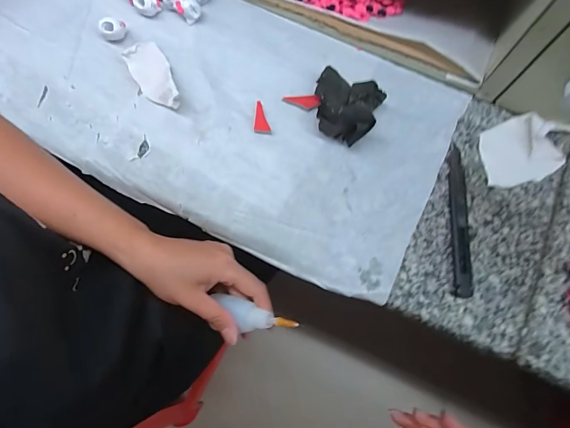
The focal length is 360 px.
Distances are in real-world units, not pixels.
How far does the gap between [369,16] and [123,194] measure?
308mm

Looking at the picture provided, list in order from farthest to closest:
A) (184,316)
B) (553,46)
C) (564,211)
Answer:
(184,316), (564,211), (553,46)

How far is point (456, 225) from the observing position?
33.3 centimetres

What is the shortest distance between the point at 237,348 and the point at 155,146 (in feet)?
3.094

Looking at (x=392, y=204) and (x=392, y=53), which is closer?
(x=392, y=204)

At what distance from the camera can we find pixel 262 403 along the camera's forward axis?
103.2cm

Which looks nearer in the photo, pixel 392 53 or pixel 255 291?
pixel 255 291

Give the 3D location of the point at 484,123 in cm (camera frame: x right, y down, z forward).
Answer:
(20.2, -9.2, 36.9)

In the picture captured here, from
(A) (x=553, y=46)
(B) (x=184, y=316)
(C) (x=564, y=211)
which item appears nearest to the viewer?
(A) (x=553, y=46)

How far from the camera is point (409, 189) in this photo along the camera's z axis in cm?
34.4

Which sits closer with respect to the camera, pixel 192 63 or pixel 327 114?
pixel 327 114

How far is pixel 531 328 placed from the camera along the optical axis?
0.317 m

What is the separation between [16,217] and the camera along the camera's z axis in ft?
0.797

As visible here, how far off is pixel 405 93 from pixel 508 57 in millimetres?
92

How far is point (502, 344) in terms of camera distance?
308mm

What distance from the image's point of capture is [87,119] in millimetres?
362

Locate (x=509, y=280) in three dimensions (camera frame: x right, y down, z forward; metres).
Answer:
(0.200, 0.059, 0.324)

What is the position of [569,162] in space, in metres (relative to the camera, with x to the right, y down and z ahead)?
(0.284, -0.051, 0.364)

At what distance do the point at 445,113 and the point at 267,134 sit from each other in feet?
0.599

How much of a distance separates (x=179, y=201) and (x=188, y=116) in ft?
0.289

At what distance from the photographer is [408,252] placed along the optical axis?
12.99 inches

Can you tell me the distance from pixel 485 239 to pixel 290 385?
2.864 feet

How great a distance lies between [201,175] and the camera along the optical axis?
0.348 m
